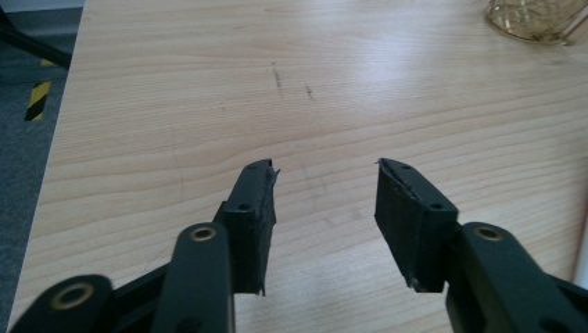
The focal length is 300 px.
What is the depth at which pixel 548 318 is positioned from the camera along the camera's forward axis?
4.8 cm

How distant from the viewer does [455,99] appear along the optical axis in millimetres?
231

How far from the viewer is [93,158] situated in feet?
0.583

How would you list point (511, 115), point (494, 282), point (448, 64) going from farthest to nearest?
point (448, 64) > point (511, 115) > point (494, 282)

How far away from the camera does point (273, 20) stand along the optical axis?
27.6cm

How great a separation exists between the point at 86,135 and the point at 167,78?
68 millimetres

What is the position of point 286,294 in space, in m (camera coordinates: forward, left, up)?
(0.142, 0.004, -0.061)

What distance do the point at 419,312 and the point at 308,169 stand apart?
0.094 meters

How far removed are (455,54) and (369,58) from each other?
8.0 centimetres

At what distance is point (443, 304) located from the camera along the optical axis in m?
0.144

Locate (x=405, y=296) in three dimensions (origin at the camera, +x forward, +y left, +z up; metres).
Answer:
(0.145, -0.054, -0.063)

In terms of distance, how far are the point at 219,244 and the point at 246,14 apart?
10.49 inches

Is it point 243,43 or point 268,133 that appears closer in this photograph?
point 268,133

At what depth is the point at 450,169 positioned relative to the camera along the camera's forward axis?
0.191 meters

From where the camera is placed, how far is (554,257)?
162 millimetres

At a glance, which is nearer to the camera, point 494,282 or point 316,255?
point 494,282

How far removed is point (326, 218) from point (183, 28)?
20.8cm

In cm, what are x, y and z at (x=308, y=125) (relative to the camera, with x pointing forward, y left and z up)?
(20.4, -1.0, 2.8)

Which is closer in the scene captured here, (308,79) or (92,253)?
(92,253)

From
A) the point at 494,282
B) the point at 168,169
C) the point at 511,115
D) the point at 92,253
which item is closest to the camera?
the point at 494,282

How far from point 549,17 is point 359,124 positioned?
21.0cm

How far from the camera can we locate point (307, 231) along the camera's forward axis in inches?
6.36

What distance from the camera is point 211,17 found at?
0.272 meters
